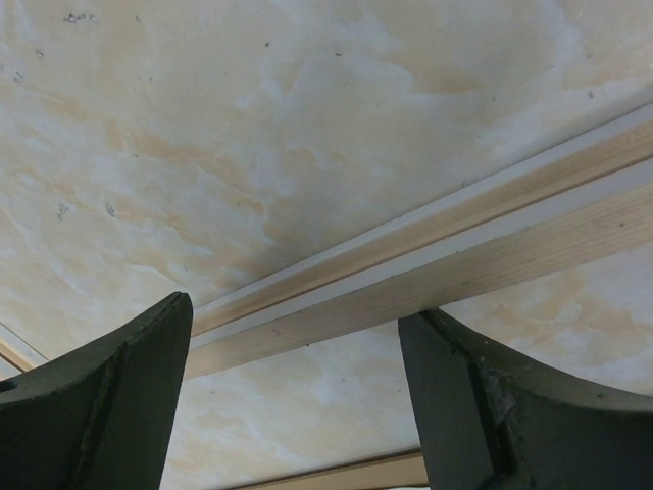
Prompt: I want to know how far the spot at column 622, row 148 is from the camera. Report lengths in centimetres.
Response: 10.5 centimetres

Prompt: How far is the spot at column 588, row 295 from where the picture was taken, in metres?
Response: 0.133 metres

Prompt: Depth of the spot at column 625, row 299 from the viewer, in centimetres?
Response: 13.1 centimetres

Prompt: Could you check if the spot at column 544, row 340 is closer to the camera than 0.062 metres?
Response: no

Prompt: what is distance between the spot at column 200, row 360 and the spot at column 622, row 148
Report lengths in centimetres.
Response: 16.5 centimetres

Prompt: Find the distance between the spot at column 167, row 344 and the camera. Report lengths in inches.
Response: 4.5 inches

